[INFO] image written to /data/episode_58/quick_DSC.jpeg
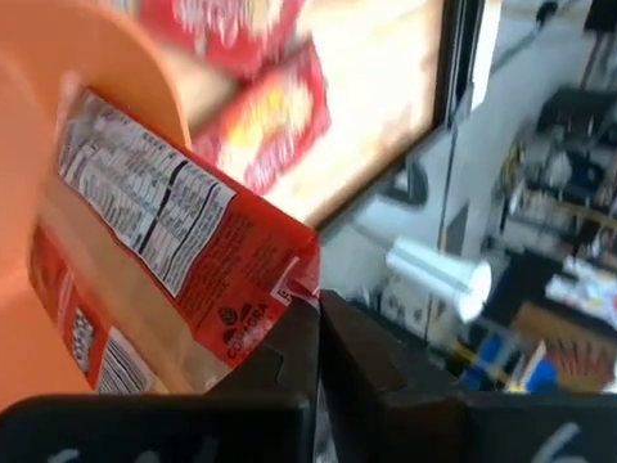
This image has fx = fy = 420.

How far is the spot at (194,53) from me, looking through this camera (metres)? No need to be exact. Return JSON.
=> {"estimate_m": 0.3}
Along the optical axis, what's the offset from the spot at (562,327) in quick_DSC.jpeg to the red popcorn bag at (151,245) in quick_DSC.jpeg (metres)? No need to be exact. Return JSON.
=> {"estimate_m": -4.2}
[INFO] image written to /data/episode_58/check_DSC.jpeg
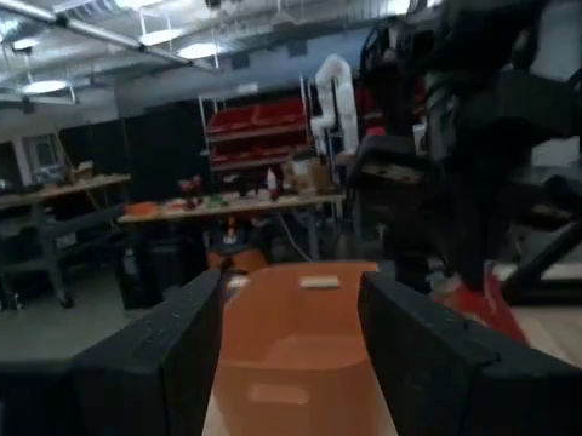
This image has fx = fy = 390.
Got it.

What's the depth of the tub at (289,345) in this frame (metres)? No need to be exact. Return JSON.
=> {"estimate_m": 0.6}
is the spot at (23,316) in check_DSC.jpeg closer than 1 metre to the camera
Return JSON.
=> {"estimate": false}
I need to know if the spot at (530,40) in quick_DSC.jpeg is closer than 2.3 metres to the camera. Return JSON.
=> {"estimate": false}
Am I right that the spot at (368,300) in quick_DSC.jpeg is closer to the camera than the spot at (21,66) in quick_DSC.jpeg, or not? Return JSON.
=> {"estimate": false}
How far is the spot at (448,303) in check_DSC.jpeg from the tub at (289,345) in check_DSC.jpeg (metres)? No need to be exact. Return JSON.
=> {"estimate_m": 0.3}
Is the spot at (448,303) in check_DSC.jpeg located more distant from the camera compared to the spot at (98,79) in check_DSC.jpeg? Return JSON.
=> {"estimate": false}
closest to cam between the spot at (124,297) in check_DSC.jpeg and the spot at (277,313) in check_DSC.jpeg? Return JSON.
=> {"estimate": "spot at (277,313) in check_DSC.jpeg"}
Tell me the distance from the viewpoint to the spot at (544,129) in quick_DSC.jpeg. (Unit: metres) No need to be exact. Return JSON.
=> {"estimate_m": 4.2}
